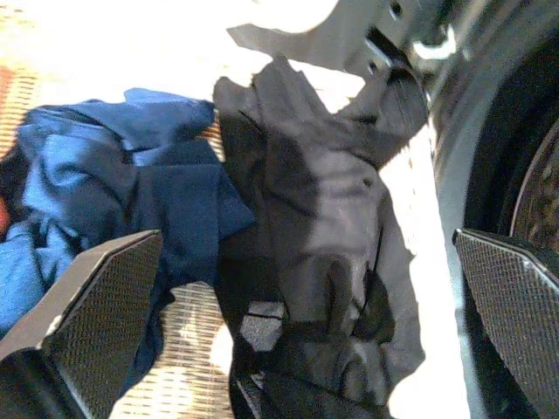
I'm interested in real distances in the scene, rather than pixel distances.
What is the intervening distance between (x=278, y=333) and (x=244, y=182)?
0.394 ft

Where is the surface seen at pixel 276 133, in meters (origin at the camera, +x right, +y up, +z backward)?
(-0.001, 0.060, -0.270)

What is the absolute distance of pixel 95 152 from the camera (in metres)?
0.22

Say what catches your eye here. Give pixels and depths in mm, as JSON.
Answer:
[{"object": "black garment", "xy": [327, 219], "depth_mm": 272}]

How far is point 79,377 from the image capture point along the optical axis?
65 mm

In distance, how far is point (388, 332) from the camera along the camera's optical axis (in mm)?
256

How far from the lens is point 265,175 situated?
274 millimetres

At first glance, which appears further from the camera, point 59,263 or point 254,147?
point 254,147

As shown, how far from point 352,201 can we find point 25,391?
0.25 m

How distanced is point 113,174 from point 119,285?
0.549 ft

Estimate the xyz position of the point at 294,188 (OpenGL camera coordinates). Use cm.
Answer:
(1.3, 1.6, -27.3)

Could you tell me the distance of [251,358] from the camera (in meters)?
0.26

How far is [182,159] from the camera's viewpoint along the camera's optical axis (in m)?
0.27

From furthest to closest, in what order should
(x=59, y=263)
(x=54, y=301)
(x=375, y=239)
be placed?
(x=375, y=239), (x=59, y=263), (x=54, y=301)

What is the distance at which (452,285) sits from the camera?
0.856 feet

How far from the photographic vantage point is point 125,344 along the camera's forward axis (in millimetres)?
83

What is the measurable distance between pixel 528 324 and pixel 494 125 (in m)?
0.18
